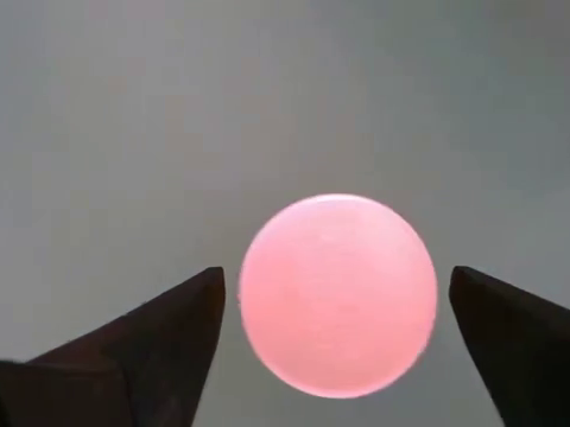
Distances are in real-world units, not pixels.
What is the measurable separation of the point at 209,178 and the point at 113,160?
0.122ft

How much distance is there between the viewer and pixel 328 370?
0.081m

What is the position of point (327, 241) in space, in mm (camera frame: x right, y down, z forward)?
(9, 6, 84)

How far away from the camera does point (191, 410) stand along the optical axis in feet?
0.276

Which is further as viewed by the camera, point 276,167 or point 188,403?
point 276,167

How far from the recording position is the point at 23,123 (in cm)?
14.9

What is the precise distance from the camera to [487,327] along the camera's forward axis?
86mm

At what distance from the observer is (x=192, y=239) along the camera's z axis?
0.146 m

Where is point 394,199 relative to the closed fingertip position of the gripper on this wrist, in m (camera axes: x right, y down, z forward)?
(0.029, -0.024, 0.041)

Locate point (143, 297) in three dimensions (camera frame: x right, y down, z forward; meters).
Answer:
(-0.052, 0.031, 0.143)

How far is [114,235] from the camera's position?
0.477ft

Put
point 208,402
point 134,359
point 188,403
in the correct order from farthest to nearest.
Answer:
point 208,402
point 188,403
point 134,359

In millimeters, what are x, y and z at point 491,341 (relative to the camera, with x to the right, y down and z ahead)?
(47, 29, 84)

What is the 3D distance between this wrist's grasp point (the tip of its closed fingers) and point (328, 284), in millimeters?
26

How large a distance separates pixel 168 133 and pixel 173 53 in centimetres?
3.3

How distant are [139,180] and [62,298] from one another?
0.167 feet

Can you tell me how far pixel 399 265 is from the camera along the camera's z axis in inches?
3.30

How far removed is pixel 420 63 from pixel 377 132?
0.035 meters

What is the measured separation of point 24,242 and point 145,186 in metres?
0.048

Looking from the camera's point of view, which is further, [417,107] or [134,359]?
[417,107]

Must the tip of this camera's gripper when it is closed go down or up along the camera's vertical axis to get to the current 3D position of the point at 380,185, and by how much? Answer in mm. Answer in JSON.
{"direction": "up", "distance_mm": 30}

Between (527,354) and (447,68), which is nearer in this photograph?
(527,354)

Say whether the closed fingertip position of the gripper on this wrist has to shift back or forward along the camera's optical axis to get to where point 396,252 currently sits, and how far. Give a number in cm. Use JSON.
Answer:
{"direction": "back", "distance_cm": 2.5}

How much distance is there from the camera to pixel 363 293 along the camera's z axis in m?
0.083

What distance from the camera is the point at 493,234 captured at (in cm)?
14.9

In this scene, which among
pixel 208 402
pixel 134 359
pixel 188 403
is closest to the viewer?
pixel 134 359

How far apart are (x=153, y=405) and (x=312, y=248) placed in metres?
0.042
